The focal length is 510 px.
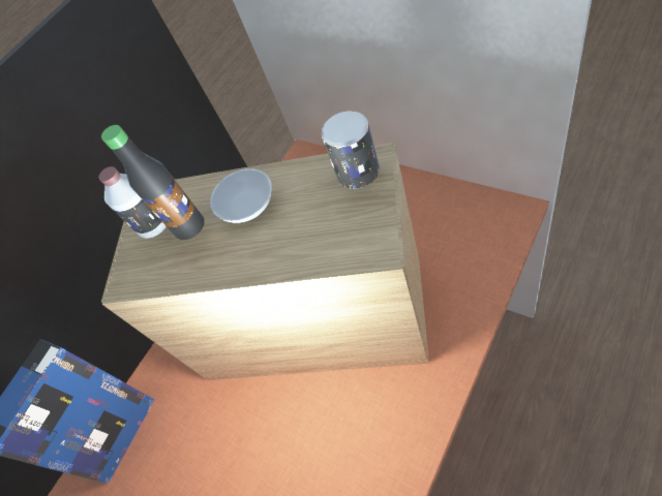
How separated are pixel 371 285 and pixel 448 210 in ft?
1.800

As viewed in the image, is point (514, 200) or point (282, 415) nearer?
point (282, 415)

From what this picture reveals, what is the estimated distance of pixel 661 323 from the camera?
5.367ft

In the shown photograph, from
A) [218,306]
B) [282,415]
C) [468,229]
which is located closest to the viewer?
[218,306]

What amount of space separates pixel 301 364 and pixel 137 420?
1.320ft

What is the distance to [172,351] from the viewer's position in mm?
1039

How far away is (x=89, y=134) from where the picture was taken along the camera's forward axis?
4.348ft

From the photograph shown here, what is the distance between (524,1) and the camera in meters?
0.843

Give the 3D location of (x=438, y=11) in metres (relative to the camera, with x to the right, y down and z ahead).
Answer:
(0.196, -0.432, 0.940)

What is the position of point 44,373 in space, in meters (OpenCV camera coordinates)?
(-0.507, 0.223, 0.911)

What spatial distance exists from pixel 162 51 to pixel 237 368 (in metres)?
0.916

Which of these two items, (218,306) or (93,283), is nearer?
(218,306)

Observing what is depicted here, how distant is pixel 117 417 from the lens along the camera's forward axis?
43.14 inches

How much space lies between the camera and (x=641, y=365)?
1.586m

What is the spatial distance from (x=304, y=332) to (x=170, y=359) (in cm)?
46.3

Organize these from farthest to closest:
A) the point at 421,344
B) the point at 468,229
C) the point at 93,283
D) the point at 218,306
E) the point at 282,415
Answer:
the point at 93,283
the point at 468,229
the point at 282,415
the point at 421,344
the point at 218,306

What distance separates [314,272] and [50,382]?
0.540 metres

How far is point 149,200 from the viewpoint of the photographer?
2.629 feet

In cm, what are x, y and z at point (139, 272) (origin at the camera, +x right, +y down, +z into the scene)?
(-32.8, 4.2, 87.8)

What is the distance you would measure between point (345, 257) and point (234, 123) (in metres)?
2.080

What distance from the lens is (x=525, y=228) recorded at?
1.192 m

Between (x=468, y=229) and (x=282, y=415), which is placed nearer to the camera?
(x=282, y=415)

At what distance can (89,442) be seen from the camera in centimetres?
103.9
